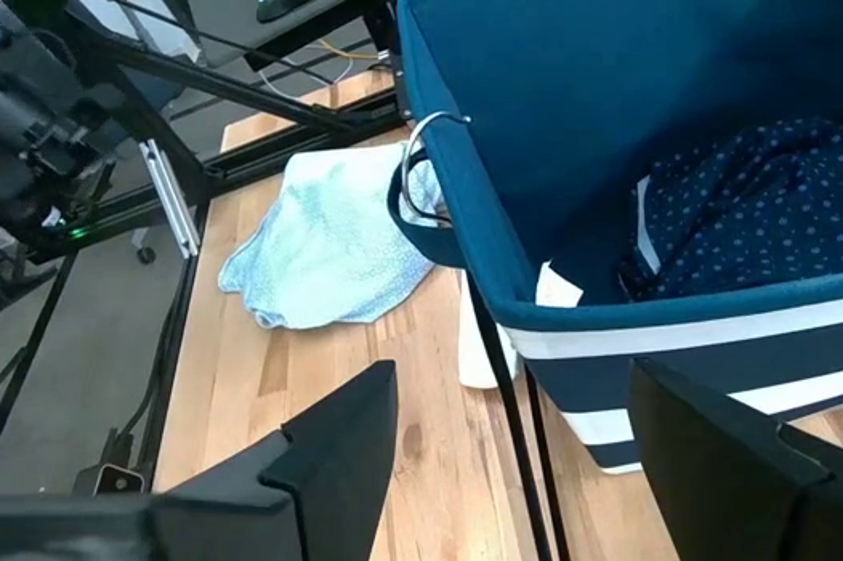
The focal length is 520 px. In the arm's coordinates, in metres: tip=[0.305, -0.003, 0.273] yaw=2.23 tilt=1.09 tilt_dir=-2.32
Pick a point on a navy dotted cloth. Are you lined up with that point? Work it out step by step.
Navy dotted cloth: at (814, 201)
Going straight down, the gripper lands: below the image
Error right in the image ≈ 0.168 m
Error up in the image ≈ 0.212 m
Image right, in the arm's axes = (cos(yaw), sin(yaw)) = (cos(2.23), sin(2.23)) = (-0.612, 0.790)
Image up, in the arm's axes = (-sin(yaw), cos(yaw)) = (-0.790, -0.612)
Move = error right * image right + error up * image up = 0.168 * (-0.612, 0.790) + 0.212 * (-0.790, -0.612) = (-0.270, 0.003) m
Goal = tip + move = (0.305, -0.003) + (-0.270, 0.003) = (0.035, 0.000) m
Length of the move = sqrt((-0.270)^2 + 0.003^2) = 0.270 m
Lined up (within 0.02 m)? 0.270 >= 0.02, so no
